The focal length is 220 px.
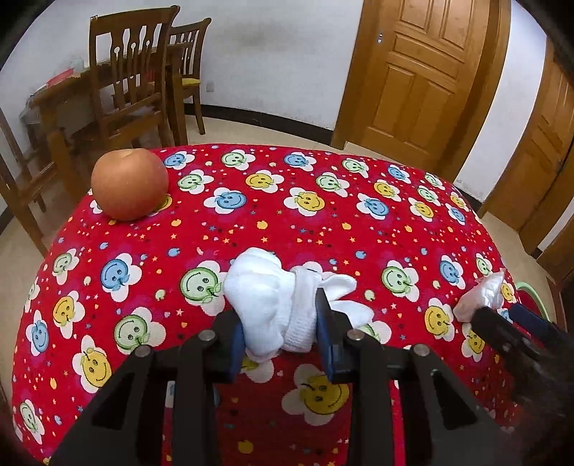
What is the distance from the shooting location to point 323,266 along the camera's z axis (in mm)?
159

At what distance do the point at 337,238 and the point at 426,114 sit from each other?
1.69 metres

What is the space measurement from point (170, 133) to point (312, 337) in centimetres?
133.1

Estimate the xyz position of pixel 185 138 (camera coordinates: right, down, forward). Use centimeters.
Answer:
(-58.8, -59.1, 112.5)

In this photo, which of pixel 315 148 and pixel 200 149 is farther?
pixel 315 148

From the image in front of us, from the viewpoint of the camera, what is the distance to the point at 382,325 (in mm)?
131

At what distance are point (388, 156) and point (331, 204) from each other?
5.550 ft

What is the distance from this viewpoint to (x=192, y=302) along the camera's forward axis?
12.9 centimetres

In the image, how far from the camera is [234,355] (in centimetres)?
7.3

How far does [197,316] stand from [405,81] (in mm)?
1763

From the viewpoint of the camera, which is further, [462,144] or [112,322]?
[462,144]

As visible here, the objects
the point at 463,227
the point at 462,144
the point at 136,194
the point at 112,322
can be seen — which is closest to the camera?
the point at 112,322

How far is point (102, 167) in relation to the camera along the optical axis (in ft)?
0.44

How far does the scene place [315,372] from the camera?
10.9 centimetres

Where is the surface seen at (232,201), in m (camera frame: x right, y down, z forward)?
(-0.047, -0.033, 0.195)

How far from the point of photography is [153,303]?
0.12 metres

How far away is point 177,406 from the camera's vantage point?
0.139 feet

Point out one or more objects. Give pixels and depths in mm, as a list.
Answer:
- bunched white sock [273,298]: 98 mm
- apple [129,183]: 143 mm
- red smiley-face tablecloth [287,215]: 190 mm
